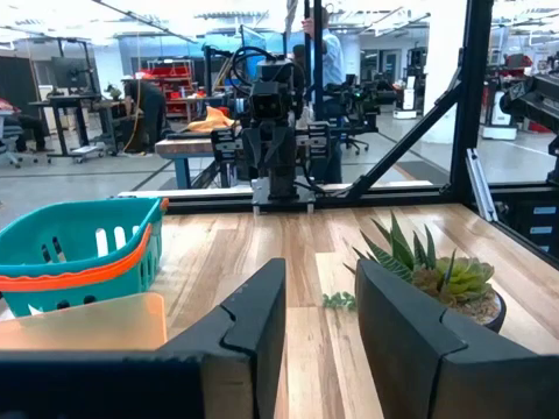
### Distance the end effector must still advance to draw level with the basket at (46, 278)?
Around 8.3 in to go.

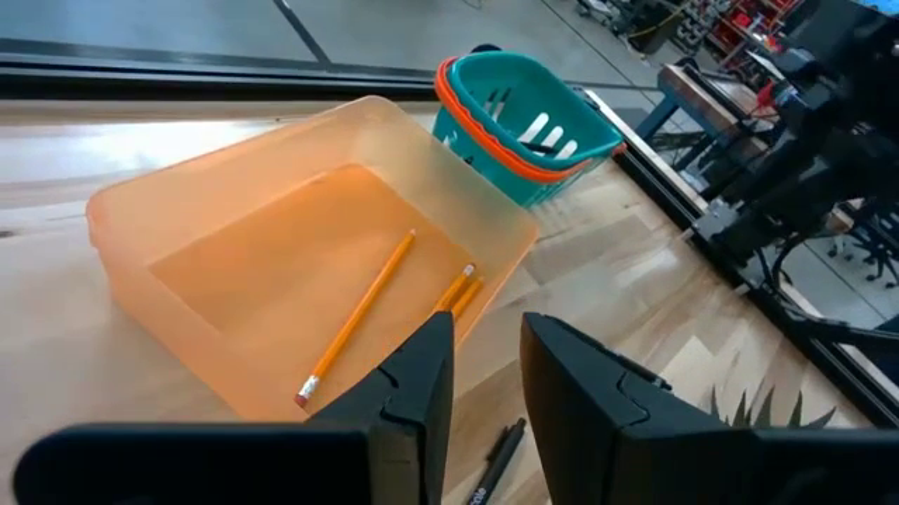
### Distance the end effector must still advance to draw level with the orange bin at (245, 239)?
Around 8.1 in to go.

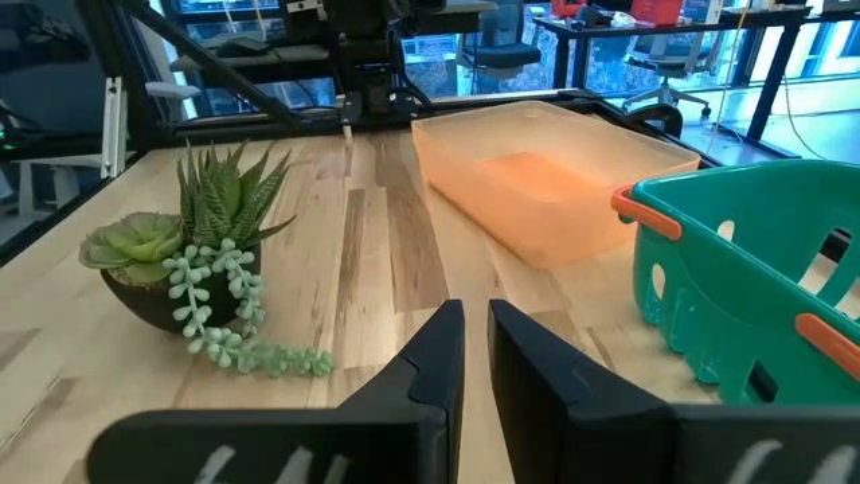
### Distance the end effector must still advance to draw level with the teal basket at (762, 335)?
Around 2.7 in to go.

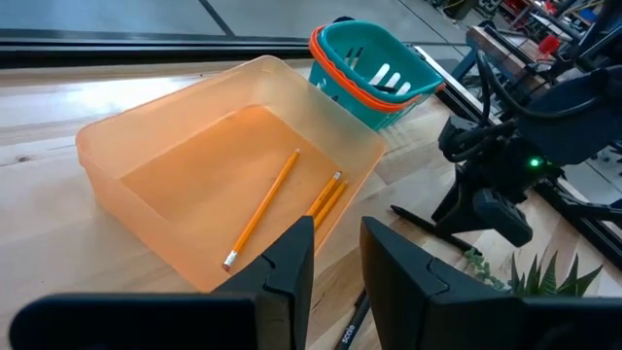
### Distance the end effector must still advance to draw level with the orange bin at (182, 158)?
Around 8.2 in to go.

